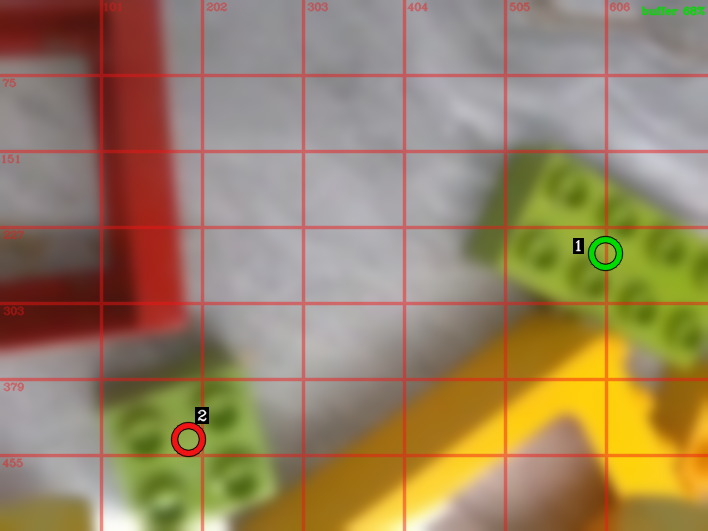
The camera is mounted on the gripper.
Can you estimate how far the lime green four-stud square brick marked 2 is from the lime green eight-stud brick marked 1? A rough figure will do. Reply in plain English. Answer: The vector from the lime green eight-stud brick marked 1 to the lime green four-stud square brick marked 2 has a length of 11 cm.
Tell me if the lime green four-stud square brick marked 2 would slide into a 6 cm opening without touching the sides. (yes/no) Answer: Yes.
